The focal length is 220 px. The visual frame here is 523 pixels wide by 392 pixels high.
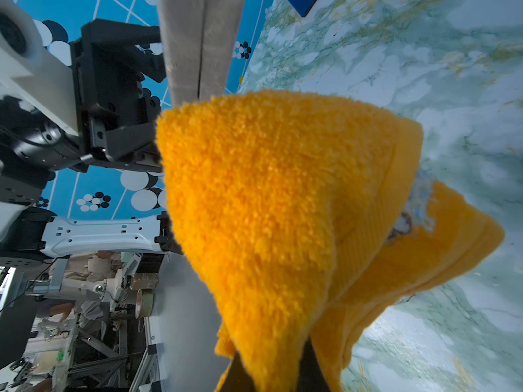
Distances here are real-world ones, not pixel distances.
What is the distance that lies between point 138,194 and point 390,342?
27.80 inches

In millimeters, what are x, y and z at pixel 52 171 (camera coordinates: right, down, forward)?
(-235, -26, 250)

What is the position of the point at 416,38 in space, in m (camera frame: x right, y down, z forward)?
(0.208, -0.198, 0.288)

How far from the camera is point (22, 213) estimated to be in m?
0.374

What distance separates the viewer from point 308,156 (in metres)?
0.056

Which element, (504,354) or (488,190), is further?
(488,190)

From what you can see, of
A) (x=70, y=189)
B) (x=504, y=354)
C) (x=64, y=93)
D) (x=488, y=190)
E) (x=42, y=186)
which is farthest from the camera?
(x=70, y=189)

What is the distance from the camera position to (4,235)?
36.3cm

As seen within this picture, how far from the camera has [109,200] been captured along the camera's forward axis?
0.658 metres

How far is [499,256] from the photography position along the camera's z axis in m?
0.197

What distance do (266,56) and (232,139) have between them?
0.621 meters

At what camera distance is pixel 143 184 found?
0.679 meters

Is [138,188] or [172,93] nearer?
[172,93]

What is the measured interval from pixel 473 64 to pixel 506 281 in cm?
21.3

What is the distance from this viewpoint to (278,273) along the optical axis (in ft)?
0.179

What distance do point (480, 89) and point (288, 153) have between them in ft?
0.987

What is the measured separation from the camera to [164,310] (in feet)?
2.366
